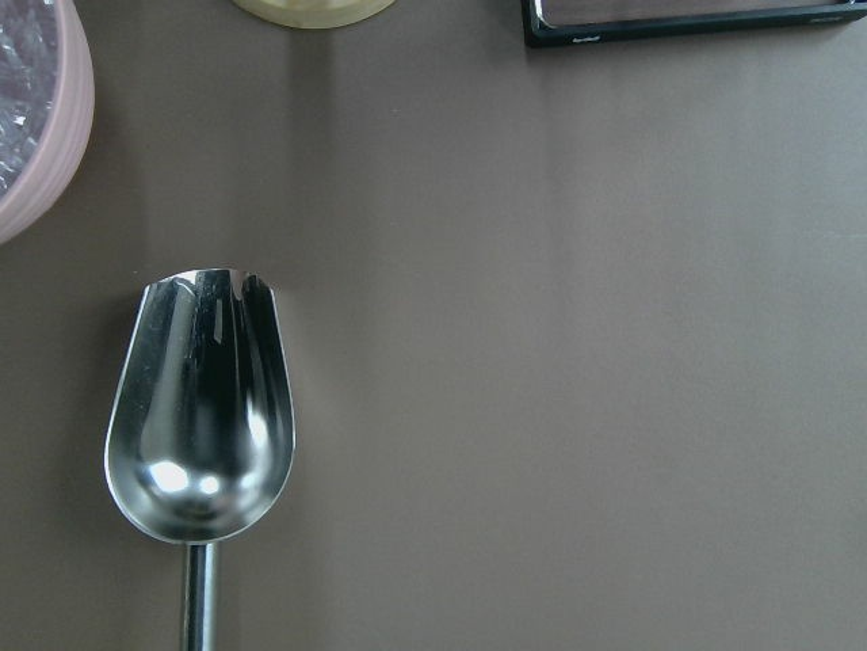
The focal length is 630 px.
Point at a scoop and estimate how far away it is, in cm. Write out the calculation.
Position in the image: (199, 441)
Endpoints: (108, 437), (286, 477)
Size in the image = √((286 − 108)² + (477 − 437)²) = 182 px
Real size ≈ 9.5 cm
Distance from the camera = focal length × real size / size in the image = 630 × 9.5 / 182 = 32.9 cm
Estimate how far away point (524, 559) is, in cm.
37.6
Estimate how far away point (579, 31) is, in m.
0.36
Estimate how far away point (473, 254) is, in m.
0.37
